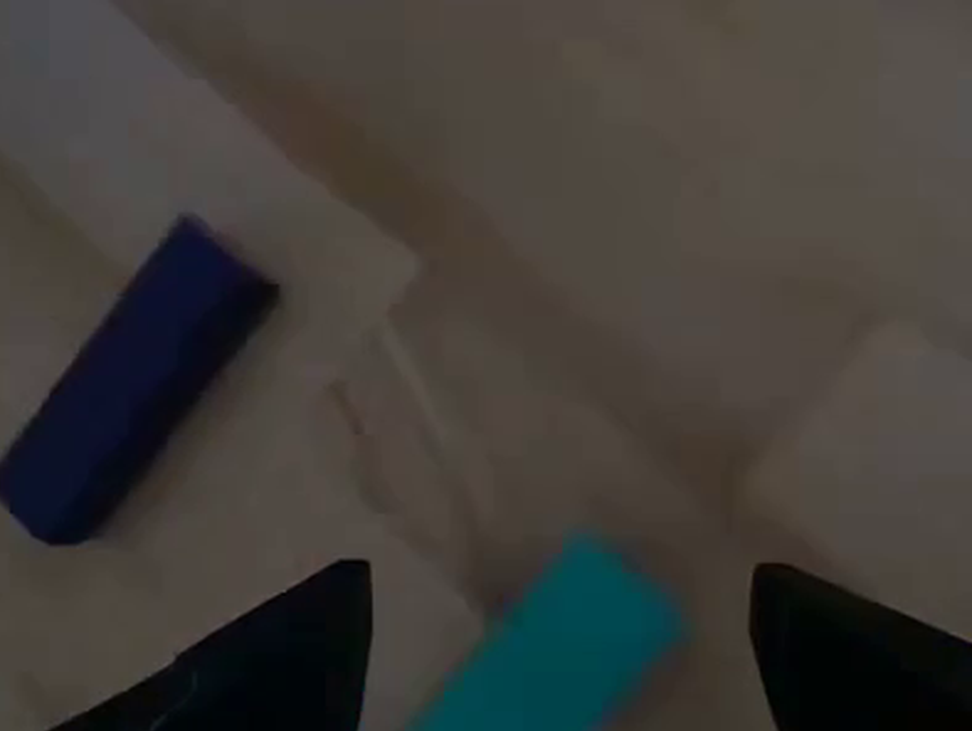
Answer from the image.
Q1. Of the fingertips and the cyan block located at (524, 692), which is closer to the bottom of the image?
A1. the cyan block located at (524, 692)

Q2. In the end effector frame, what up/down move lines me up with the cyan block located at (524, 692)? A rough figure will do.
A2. 37 millimetres down

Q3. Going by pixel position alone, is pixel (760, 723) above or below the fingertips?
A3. below

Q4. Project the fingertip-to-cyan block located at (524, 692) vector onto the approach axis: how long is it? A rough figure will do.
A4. 26 millimetres

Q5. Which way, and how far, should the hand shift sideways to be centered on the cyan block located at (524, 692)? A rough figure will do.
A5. 4 millimetres left

